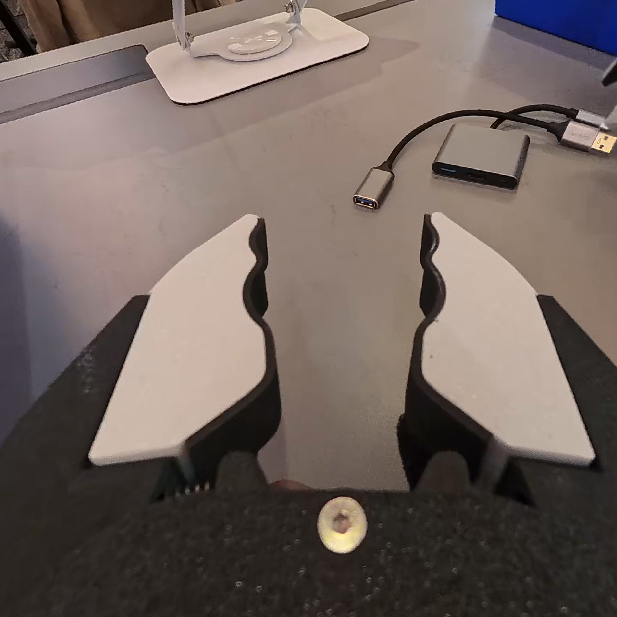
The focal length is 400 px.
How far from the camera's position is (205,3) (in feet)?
4.237

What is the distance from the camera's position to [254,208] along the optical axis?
0.273 meters

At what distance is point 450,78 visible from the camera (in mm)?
337

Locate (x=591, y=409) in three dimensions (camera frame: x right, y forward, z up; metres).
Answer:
(0.048, 0.066, -0.016)

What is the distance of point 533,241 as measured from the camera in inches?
8.64

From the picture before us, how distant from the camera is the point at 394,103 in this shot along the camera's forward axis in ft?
1.066

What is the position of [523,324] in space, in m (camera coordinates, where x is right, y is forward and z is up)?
(0.045, 0.081, -0.003)

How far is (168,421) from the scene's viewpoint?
71 mm

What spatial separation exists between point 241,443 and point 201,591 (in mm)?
26

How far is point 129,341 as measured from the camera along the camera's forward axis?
8.5cm

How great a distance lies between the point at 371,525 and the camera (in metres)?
0.053

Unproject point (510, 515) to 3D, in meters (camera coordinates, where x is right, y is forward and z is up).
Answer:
(0.025, 0.052, -0.025)

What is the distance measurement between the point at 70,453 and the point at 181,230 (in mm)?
222

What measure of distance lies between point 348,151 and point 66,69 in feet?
1.277

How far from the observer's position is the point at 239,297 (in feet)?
0.305
